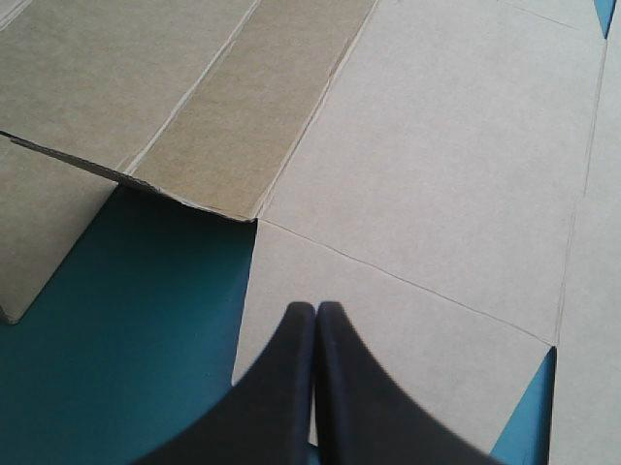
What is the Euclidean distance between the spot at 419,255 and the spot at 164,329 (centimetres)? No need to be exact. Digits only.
15
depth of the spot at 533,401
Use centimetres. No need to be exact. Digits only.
25
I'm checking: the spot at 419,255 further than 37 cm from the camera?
nope
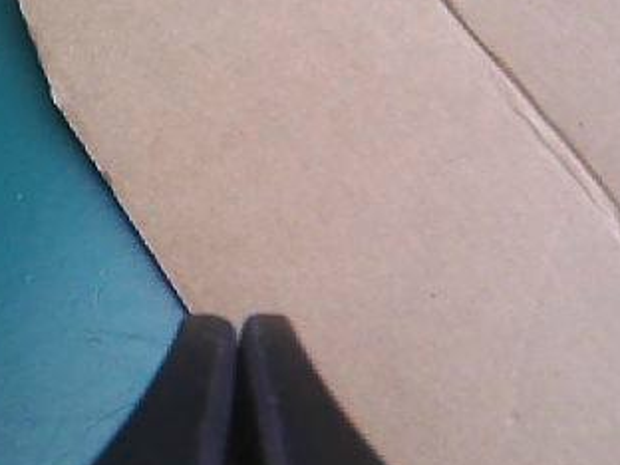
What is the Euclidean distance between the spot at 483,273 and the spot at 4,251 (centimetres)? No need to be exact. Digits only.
12
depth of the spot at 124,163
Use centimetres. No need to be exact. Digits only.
26
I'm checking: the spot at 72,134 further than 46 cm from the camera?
nope
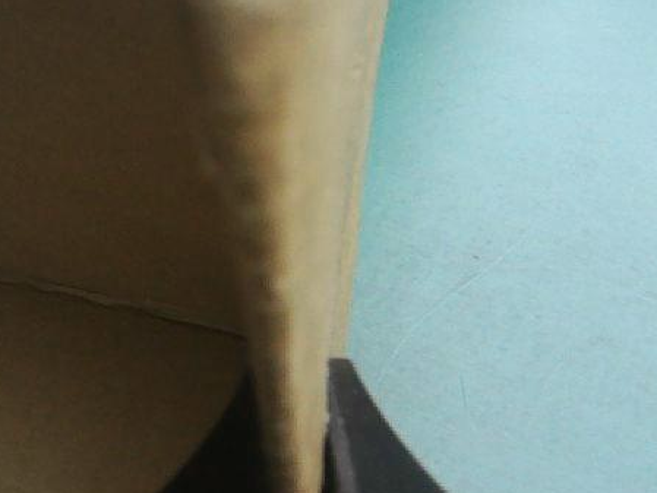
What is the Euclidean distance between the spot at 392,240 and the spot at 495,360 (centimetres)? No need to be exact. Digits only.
6
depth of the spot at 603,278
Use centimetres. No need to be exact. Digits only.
29
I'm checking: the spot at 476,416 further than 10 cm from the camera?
yep
